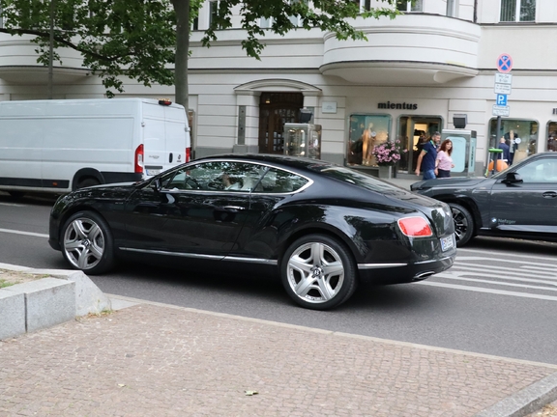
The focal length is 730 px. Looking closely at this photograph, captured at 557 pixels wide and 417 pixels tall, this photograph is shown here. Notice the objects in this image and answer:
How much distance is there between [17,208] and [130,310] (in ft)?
33.9

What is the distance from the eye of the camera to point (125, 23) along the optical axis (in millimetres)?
21319

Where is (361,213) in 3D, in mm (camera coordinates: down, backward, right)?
(50, -6780, 773)

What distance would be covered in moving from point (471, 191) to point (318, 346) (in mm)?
6991

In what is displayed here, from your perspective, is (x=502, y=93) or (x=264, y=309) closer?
(x=264, y=309)

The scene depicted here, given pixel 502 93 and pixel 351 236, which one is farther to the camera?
pixel 502 93

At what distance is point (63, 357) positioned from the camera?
4818mm

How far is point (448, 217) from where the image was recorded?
7326mm

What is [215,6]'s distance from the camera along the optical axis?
2299cm

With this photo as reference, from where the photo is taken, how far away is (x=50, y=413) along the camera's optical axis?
12.8 ft

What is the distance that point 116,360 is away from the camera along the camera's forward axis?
4806 mm

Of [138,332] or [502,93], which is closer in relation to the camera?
[138,332]

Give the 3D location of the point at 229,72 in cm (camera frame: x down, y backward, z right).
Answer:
(-493, -2633, -177)

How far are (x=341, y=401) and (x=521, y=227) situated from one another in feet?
25.4

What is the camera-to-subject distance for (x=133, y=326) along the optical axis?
5658 millimetres

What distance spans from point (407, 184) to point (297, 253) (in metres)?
16.8

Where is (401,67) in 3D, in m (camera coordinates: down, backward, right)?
(-4.22, -21.57, 3.67)

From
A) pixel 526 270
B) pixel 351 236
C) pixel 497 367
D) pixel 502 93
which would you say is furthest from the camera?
pixel 502 93

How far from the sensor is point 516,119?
2268cm

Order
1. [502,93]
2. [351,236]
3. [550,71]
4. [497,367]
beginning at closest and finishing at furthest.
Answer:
[497,367], [351,236], [502,93], [550,71]

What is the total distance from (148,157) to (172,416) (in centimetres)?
1101

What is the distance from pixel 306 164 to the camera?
7.55 m

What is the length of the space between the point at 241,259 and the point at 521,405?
11.9 ft
